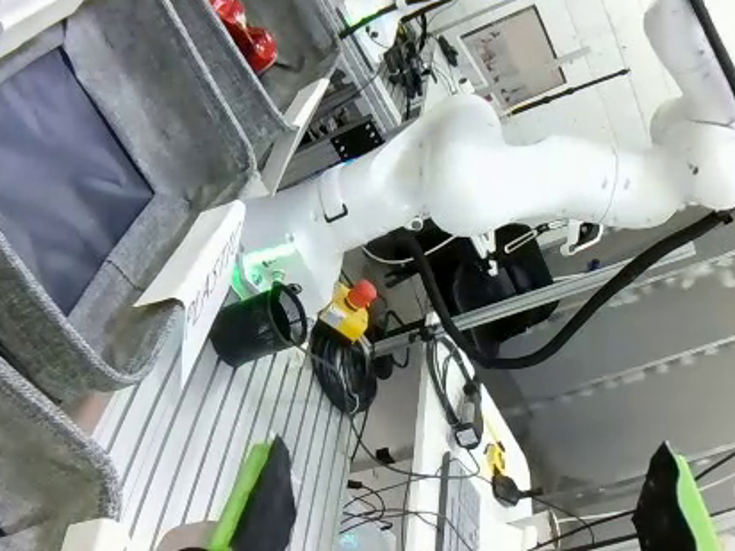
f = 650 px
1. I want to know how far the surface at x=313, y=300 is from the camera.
The surface at x=313, y=300 sits about 95.2 centimeters away.
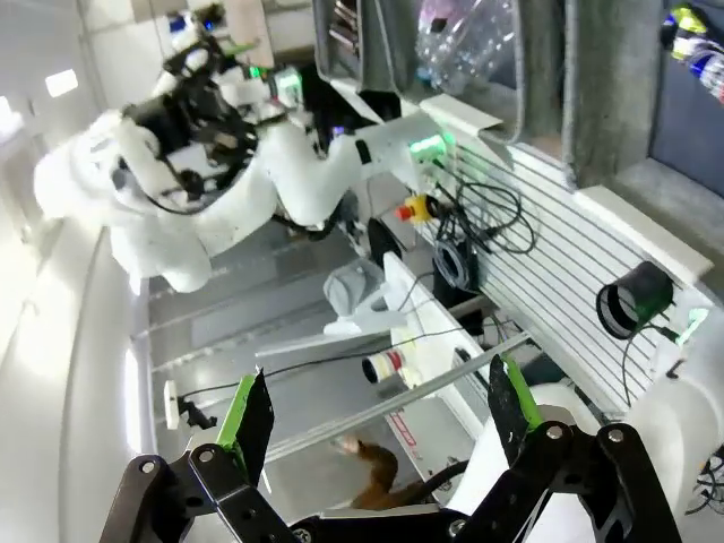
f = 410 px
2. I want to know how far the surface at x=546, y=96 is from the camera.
The surface at x=546, y=96 sits about 35.6 centimeters away.
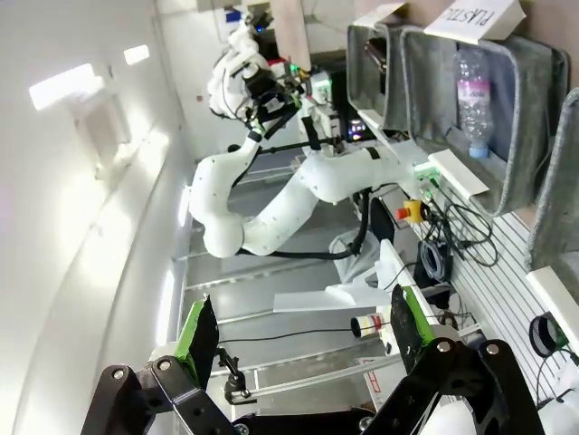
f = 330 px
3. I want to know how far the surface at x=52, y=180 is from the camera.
The surface at x=52, y=180 sits about 178.7 centimeters away.
